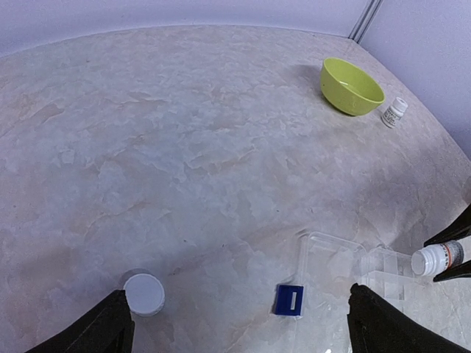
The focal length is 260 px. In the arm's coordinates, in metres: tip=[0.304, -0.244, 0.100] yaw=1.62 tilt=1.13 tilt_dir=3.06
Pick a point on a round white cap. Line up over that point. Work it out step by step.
Round white cap: pixel (144, 290)
Where the gripper would land: (206, 324)
Gap right in the image: about -0.045 m
Gap up in the image: about 0.019 m
Image right, in the arm's axes = (cos(yaw), sin(yaw)) = (cos(1.62), sin(1.62)) = (-0.049, 0.999)
Image up, in the arm's axes = (-sin(yaw), cos(yaw)) = (-0.999, -0.049)
Move = gap right * image right + gap up * image up = -0.045 * (-0.049, 0.999) + 0.019 * (-0.999, -0.049) = (-0.017, -0.046) m
Target = tip + move = (0.304, -0.244) + (-0.017, -0.046) = (0.287, -0.290) m
Length of the move = sqrt((-0.017)^2 + (-0.046)^2) = 0.049 m
Lined up before the move (within 0.02 m)? 0.049 >= 0.02, so no
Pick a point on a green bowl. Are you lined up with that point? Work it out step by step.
Green bowl: pixel (339, 88)
Where the gripper would land: (206, 324)
Gap right in the image: about 0.164 m
Gap up in the image: about 0.278 m
Image right, in the arm's axes = (cos(yaw), sin(yaw)) = (cos(1.62), sin(1.62)) = (-0.049, 0.999)
Image up, in the arm's axes = (-sin(yaw), cos(yaw)) = (-0.999, -0.049)
Move = gap right * image right + gap up * image up = 0.164 * (-0.049, 0.999) + 0.278 * (-0.999, -0.049) = (-0.286, 0.150) m
Target = tip + move = (0.304, -0.244) + (-0.286, 0.150) = (0.018, -0.094) m
Length of the move = sqrt((-0.286)^2 + 0.150^2) = 0.323 m
Lined up (within 0.02 m)? 0.323 >= 0.02, so no
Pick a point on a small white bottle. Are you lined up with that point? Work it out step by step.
Small white bottle: pixel (393, 114)
Where the gripper would land: (206, 324)
Gap right in the image: about 0.294 m
Gap up in the image: about 0.291 m
Image right, in the arm's axes = (cos(yaw), sin(yaw)) = (cos(1.62), sin(1.62)) = (-0.049, 0.999)
Image up, in the arm's axes = (-sin(yaw), cos(yaw)) = (-0.999, -0.049)
Move = gap right * image right + gap up * image up = 0.294 * (-0.049, 0.999) + 0.291 * (-0.999, -0.049) = (-0.305, 0.279) m
Target = tip + move = (0.304, -0.244) + (-0.305, 0.279) = (-0.001, 0.035) m
Length of the move = sqrt((-0.305)^2 + 0.279^2) = 0.413 m
Lined up (within 0.02 m)? 0.413 >= 0.02, so no
